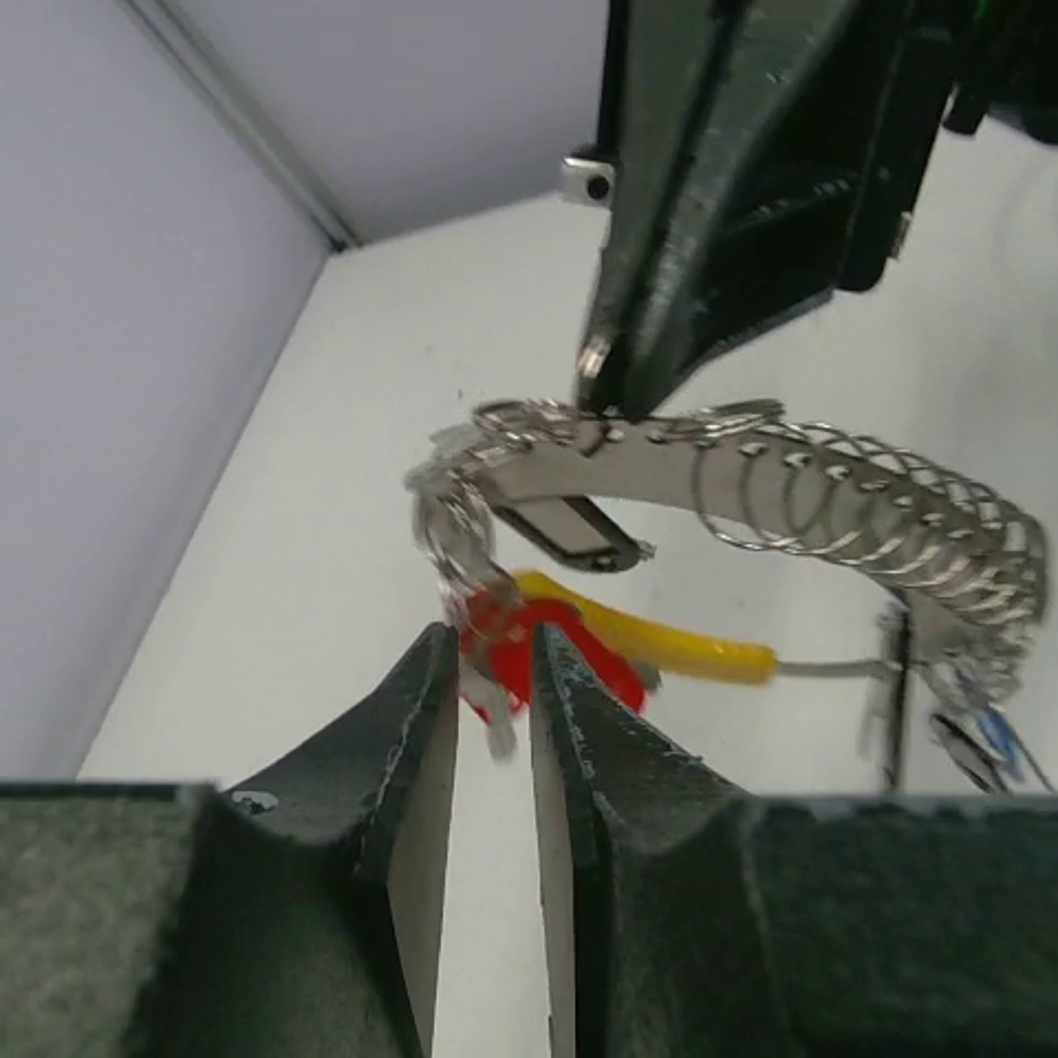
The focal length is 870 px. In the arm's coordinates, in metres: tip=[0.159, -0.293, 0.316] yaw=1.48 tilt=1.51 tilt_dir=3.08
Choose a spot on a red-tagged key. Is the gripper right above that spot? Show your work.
Red-tagged key: pixel (503, 633)
Going straight down, the gripper lands at: (858, 942)
Offset right in the picture ~ -0.011 m
Offset up in the picture ~ 0.015 m
Picture right, in the arm's axes = (cos(yaw), sin(yaw)) = (cos(1.48), sin(1.48)) = (0.091, 0.996)
Picture up, in the arm's axes = (-sin(yaw), cos(yaw)) = (-0.996, 0.091)
Move = offset right * picture right + offset up * picture up = -0.011 * (0.091, 0.996) + 0.015 * (-0.996, 0.091) = (-0.016, -0.010) m
Goal = tip + move = (0.159, -0.293) + (-0.016, -0.010) = (0.143, -0.303) m
Distance to move = sqrt((-0.016)**2 + (-0.010)**2) = 0.019 m
Lined up (within 0.02 m)? 0.019 < 0.02, so yes
